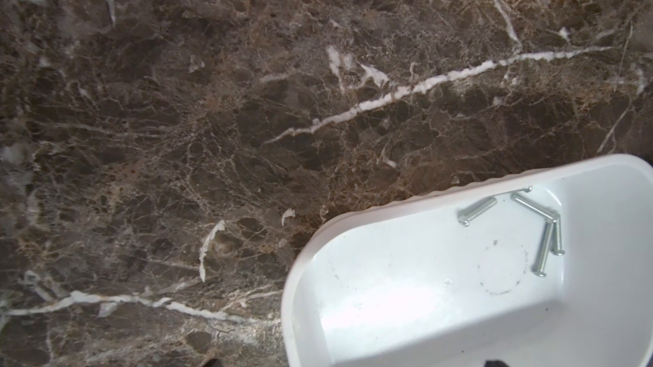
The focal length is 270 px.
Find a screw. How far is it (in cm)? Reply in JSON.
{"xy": [538, 270], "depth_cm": 23.6}
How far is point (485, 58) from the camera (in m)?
0.20
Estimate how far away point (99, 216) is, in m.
0.17
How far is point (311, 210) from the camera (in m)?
0.19
